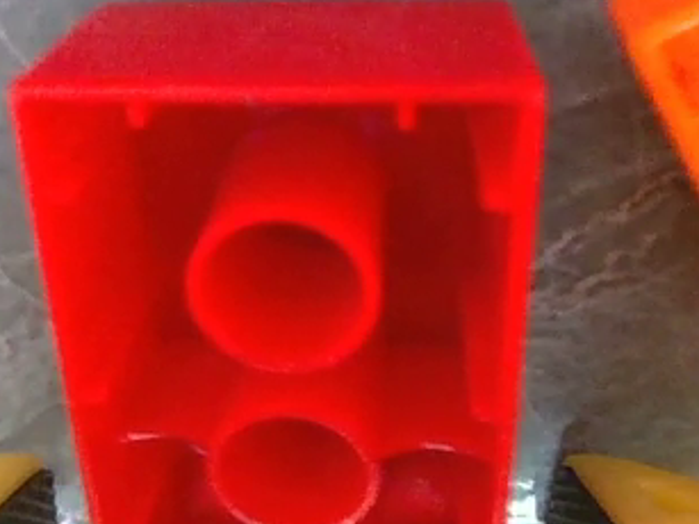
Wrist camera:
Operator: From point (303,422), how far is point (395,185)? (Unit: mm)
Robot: I get 20 mm.
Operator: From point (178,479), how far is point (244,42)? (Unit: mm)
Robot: I get 43 mm.
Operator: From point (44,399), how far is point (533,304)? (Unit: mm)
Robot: I get 51 mm.
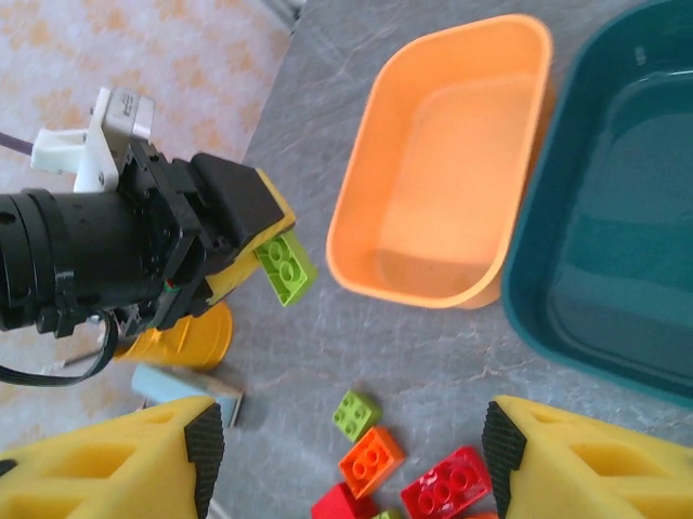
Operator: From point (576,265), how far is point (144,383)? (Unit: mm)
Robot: I get 479 mm.
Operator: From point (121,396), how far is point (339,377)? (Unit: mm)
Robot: I get 425 mm.
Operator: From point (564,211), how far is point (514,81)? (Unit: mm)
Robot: I get 144 mm.
